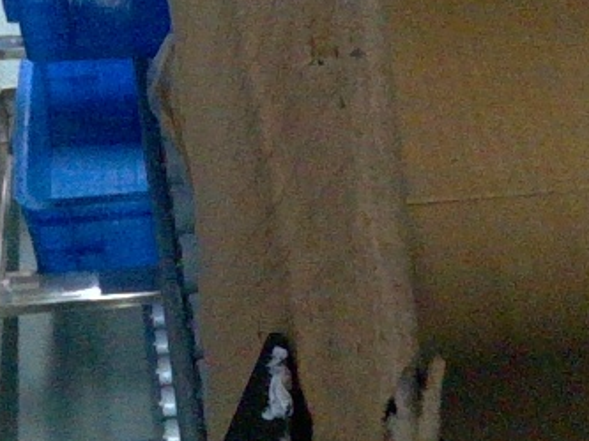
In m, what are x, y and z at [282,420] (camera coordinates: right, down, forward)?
(-0.001, 0.020, 0.073)

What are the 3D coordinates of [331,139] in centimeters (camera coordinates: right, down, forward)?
(0.4, -0.8, 7.5)

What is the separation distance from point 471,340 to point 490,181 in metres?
0.065

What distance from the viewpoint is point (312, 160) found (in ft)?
0.268

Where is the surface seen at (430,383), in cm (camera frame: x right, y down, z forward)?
(1.2, 1.5, 6.7)

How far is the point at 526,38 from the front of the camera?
12.36 inches

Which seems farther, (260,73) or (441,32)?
(441,32)

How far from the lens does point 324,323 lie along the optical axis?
8.0 cm

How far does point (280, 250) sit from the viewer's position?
10.0 cm

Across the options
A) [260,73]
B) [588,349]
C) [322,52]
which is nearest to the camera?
[322,52]

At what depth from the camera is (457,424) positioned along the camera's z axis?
25.6cm

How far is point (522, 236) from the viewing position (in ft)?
0.936

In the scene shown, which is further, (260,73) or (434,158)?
(434,158)

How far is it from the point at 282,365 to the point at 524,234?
22.4 centimetres

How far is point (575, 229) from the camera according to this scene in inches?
11.41

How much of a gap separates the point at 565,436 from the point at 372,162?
22.3cm

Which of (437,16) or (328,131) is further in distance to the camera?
(437,16)

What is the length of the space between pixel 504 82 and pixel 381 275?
0.848 ft

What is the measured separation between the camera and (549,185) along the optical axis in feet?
0.965

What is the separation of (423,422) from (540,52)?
0.279 m

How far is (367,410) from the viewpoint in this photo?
0.242 ft

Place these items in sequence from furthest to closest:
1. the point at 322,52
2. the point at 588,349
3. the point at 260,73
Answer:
the point at 588,349 > the point at 260,73 > the point at 322,52

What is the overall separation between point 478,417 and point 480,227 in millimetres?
72
